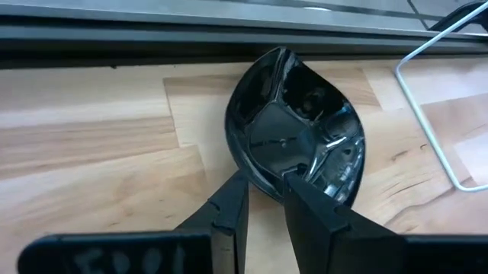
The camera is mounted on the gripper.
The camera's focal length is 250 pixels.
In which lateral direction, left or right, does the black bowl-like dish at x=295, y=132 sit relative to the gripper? right
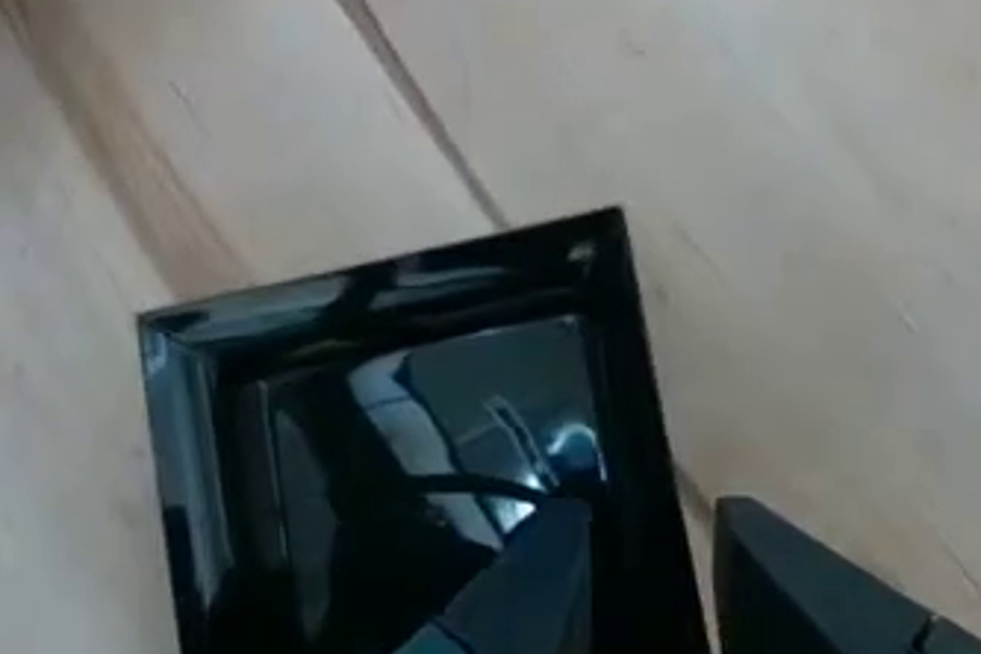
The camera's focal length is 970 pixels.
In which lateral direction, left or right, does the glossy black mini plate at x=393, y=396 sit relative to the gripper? left
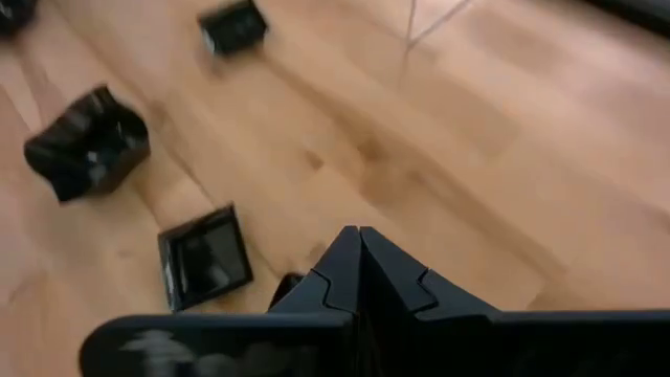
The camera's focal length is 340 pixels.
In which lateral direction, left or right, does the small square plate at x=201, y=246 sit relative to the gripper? left
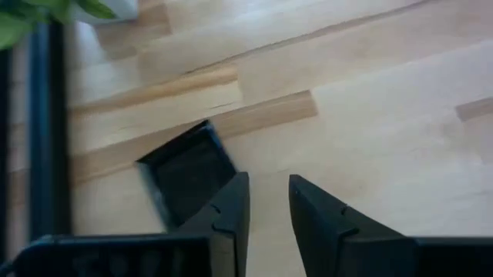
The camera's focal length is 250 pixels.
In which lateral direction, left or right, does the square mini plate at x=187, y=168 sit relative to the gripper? left
